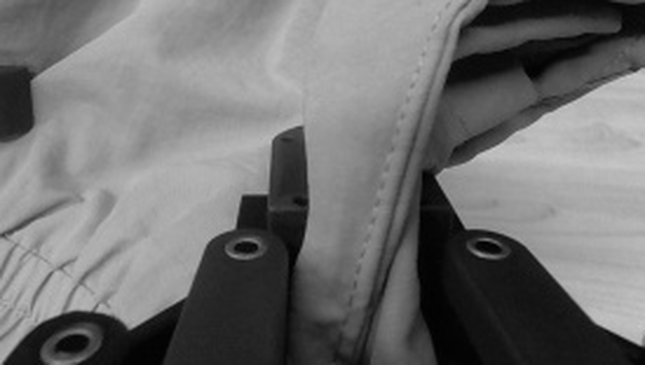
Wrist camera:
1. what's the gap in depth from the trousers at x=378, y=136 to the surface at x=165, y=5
8.5 centimetres
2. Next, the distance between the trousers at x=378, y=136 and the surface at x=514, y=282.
2.5 centimetres
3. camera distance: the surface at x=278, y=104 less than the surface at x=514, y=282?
No
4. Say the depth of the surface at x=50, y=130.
15.7 centimetres
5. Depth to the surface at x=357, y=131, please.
7.2 centimetres
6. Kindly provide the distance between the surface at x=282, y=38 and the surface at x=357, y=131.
9.4 centimetres
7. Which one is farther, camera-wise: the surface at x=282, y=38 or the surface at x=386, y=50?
The surface at x=282, y=38
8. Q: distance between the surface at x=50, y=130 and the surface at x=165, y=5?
5.4 centimetres
